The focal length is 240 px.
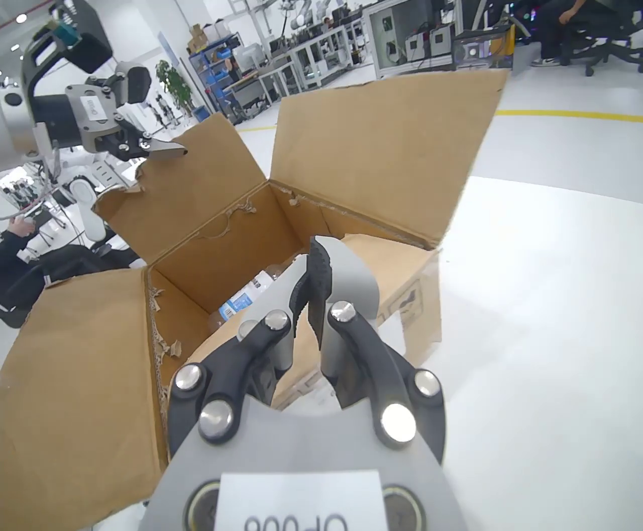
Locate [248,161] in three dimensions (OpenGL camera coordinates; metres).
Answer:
(-0.096, 0.144, -0.365)

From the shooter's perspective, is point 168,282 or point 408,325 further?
point 168,282

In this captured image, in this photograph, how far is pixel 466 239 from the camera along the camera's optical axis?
35.6cm

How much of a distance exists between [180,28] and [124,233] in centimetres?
610.2

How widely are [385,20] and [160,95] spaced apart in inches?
186.40

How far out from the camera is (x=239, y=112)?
484.3 centimetres

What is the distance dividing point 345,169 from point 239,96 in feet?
18.47

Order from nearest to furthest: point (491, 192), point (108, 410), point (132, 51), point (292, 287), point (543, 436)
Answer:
point (292, 287) < point (108, 410) < point (543, 436) < point (491, 192) < point (132, 51)

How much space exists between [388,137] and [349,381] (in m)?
0.20

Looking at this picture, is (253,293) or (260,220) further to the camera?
(260,220)

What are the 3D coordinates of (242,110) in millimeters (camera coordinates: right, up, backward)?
(-1380, 2943, -4777)

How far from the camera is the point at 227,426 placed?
5.4 cm

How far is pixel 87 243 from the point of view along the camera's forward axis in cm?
200.4

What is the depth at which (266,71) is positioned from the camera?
4.54m

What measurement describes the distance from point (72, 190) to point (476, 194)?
95.54 inches

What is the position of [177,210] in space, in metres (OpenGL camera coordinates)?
(-0.191, 0.065, -0.340)

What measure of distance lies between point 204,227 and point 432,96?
32.0 cm

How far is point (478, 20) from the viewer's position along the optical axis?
196.0 centimetres

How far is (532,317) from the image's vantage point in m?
0.25

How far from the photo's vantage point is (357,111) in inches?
9.21

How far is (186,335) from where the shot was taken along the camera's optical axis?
11.55 inches

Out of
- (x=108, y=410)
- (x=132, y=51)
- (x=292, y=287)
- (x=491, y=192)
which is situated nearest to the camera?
(x=292, y=287)
